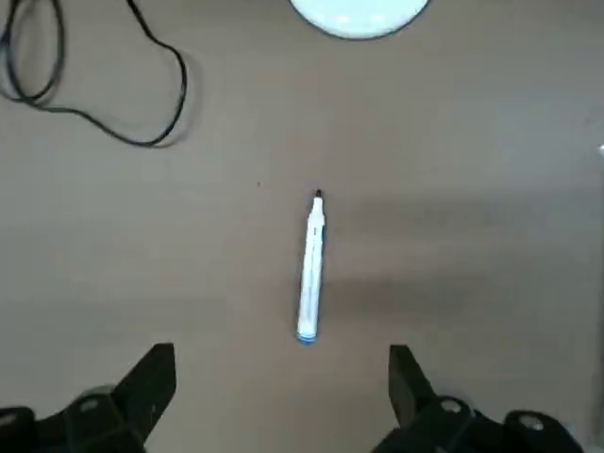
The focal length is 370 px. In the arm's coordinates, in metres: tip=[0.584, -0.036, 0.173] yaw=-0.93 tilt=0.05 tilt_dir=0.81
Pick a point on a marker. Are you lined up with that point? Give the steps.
Marker: pixel (310, 266)
Going straight down, the gripper lands at: (299, 272)
Error right in the picture ~ 0.009 m
Error up in the picture ~ 0.006 m
Picture right, in the arm's axes = (cos(yaw), sin(yaw)) = (cos(-0.93), sin(-0.93)) = (0.598, -0.802)
Picture up, in the arm's axes = (-sin(yaw), cos(yaw)) = (0.802, 0.598)
Move = error right * picture right + error up * picture up = 0.009 * (0.598, -0.802) + 0.006 * (0.802, 0.598) = (0.010, -0.004) m
New position = tip + move = (0.584, -0.036) + (0.010, -0.004) = (0.594, -0.040) m
Length of the move = sqrt(0.010**2 + (-0.004)**2) = 0.011 m
Lined up (within 0.02 m)? 0.011 < 0.02, so yes
